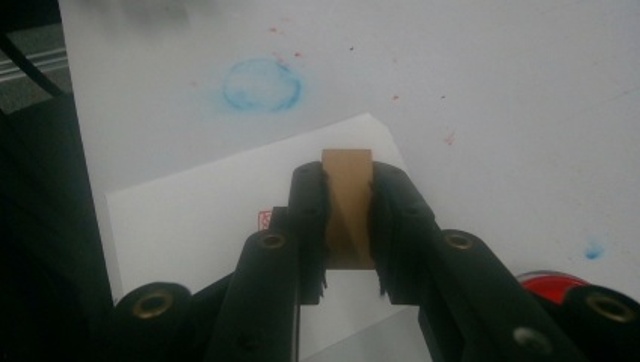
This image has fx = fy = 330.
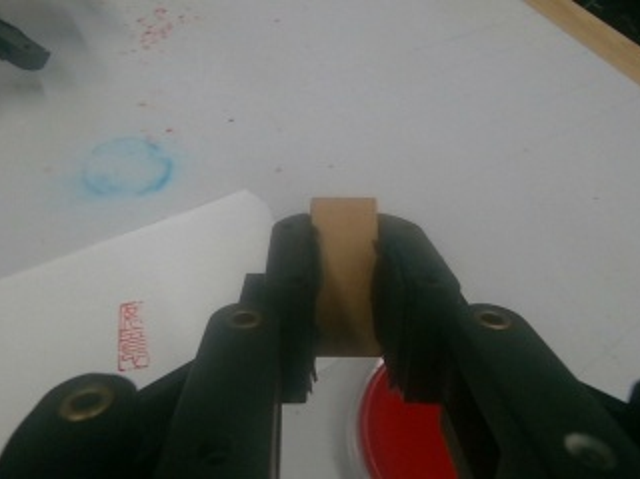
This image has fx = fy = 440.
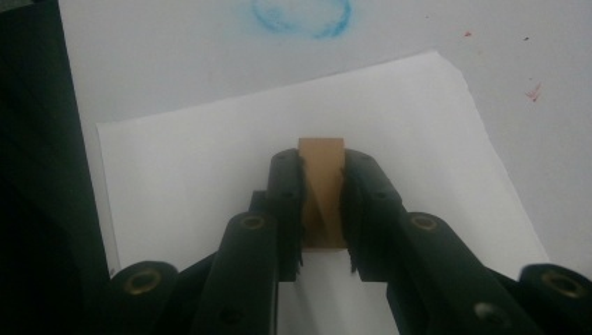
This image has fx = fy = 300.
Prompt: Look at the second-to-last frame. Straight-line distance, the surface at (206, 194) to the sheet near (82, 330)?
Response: 9.3 centimetres

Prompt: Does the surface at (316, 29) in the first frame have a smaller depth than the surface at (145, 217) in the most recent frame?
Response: no

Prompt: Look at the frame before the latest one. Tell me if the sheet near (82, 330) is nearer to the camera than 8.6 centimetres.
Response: no

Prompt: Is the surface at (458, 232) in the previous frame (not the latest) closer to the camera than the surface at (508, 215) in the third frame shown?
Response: no

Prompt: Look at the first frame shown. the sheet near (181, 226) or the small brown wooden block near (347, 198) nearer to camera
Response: the small brown wooden block

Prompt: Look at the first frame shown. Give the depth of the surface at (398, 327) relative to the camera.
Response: 14.8 centimetres

